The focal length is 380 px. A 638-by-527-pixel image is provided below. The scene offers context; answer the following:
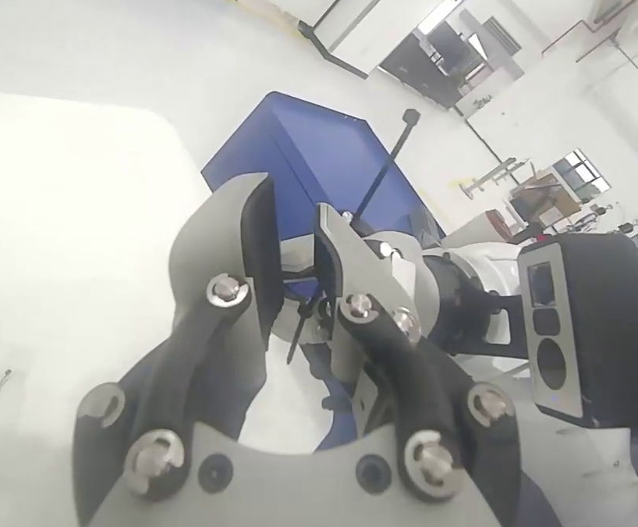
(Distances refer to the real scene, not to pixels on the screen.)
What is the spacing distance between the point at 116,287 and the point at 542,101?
7723mm

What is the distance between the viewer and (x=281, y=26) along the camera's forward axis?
3795mm

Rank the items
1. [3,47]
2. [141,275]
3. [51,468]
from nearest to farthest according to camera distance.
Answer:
1. [51,468]
2. [141,275]
3. [3,47]

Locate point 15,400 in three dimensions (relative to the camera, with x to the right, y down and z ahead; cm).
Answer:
(-26.0, 11.9, 31.3)

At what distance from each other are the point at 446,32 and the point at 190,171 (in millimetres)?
6646

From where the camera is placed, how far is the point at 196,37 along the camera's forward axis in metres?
2.335

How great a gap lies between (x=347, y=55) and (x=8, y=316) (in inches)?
192.29

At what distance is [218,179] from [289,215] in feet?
0.586

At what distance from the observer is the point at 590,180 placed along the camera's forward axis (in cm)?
626.9

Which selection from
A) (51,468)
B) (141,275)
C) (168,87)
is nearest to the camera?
(51,468)

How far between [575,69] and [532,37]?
918 millimetres

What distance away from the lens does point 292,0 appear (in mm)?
3675

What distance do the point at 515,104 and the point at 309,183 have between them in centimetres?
730.7

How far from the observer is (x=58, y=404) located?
0.336m

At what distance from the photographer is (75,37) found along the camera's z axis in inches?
59.87

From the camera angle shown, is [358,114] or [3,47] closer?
[3,47]

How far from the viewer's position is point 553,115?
6.285 metres

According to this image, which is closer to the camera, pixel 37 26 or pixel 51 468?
pixel 51 468

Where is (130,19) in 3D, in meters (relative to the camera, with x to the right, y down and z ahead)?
(-1.080, -1.388, 1.898)

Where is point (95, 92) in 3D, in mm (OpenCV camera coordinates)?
(-965, -729, 1467)

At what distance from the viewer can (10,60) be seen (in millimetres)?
1229

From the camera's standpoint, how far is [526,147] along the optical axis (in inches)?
258.21

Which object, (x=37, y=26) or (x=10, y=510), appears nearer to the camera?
(x=10, y=510)
